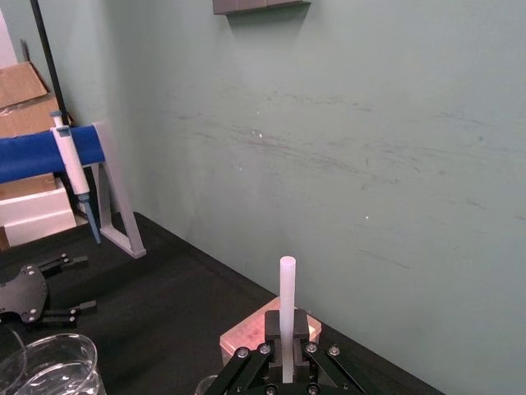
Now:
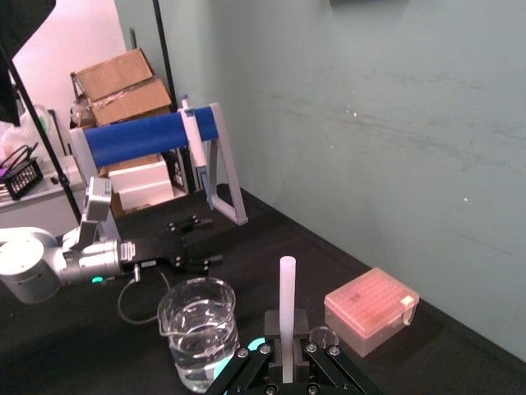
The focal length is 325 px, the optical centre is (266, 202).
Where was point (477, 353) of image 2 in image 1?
[381, 379]
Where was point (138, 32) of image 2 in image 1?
[30, 45]
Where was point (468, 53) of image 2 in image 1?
[356, 77]
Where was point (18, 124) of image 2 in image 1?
out of view
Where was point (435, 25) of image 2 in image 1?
[326, 50]
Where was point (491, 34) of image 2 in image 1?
[374, 61]
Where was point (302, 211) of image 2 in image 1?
[217, 236]
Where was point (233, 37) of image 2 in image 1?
[135, 55]
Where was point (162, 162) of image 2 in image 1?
[61, 189]
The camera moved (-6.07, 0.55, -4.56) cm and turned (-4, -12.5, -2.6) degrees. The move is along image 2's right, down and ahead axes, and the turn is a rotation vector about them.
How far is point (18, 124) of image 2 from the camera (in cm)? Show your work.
Match in image 1: out of view, so can't triangulate
Estimated depth ≈ 116.6 cm
